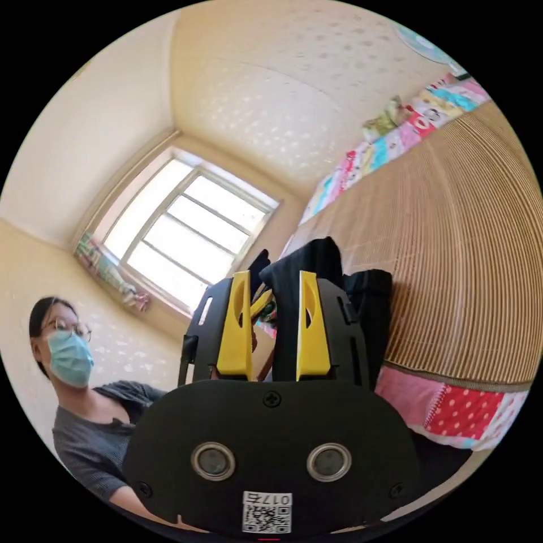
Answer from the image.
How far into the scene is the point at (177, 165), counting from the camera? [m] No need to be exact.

1.75 m.

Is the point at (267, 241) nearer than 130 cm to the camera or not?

No.

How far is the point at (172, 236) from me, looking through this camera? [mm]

1679 mm.

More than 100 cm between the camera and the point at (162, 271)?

Yes.

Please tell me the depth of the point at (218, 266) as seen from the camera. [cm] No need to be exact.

180 cm.

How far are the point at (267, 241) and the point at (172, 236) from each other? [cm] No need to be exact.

118 cm.

